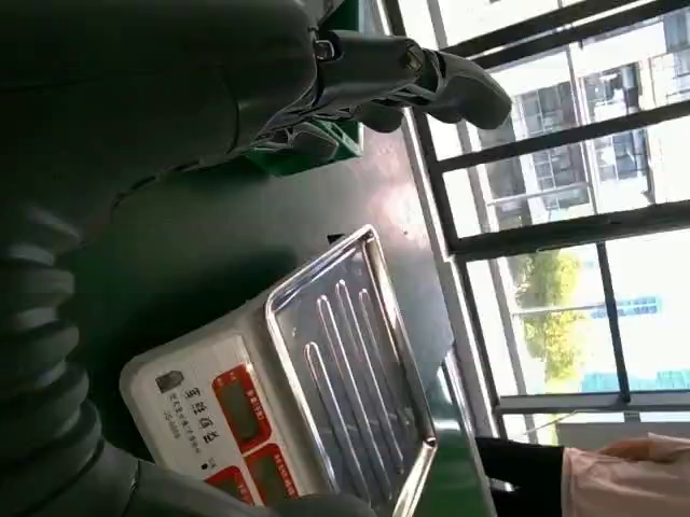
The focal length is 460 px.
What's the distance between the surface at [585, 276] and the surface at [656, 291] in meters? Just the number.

0.39

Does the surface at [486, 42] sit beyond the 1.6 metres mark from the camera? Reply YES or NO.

YES

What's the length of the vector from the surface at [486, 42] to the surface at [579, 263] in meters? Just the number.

1.42

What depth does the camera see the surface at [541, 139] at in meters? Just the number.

2.57

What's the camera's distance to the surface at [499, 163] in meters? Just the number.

2.72

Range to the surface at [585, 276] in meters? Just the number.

2.70

